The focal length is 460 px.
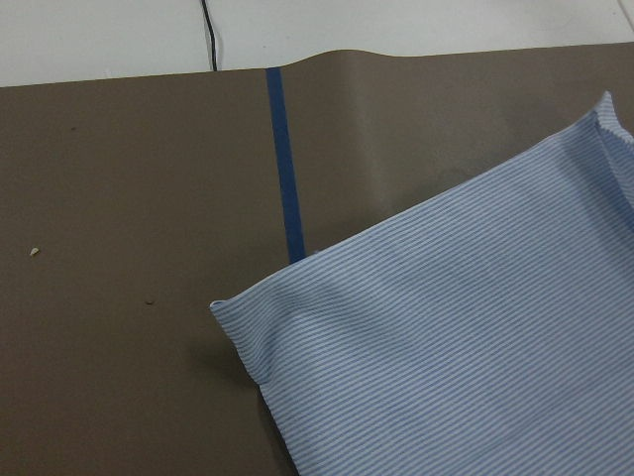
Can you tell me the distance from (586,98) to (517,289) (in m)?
0.162

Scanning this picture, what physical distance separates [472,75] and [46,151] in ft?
0.968

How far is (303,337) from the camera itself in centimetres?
24.5

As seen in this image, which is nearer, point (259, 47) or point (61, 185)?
point (61, 185)

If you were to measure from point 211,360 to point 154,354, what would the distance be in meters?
0.031

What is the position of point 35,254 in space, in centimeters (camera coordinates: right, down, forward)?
(-16.5, 0.8, 26.9)

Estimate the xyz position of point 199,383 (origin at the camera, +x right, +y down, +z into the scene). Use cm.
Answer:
(-6.3, 7.6, 24.6)

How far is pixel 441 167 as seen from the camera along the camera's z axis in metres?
0.303

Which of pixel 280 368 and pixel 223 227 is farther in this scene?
pixel 223 227

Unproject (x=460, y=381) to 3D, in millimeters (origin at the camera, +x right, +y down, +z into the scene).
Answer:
(78, 76, 251)

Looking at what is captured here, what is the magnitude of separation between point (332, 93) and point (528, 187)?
0.145 metres

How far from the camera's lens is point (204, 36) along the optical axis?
17.91 inches

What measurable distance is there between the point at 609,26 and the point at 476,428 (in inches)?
18.85

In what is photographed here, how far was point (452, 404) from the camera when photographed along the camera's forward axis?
0.807 ft

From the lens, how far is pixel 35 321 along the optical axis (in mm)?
254

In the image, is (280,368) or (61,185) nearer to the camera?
(280,368)

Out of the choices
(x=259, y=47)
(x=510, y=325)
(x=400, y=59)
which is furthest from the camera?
(x=259, y=47)

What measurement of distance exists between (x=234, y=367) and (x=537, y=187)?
0.219m

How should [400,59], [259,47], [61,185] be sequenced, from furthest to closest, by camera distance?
[259,47] → [400,59] → [61,185]

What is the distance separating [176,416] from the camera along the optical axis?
240mm

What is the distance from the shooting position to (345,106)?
318 millimetres

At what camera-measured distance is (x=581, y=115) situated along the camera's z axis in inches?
12.78

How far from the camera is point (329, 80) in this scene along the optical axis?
0.325m
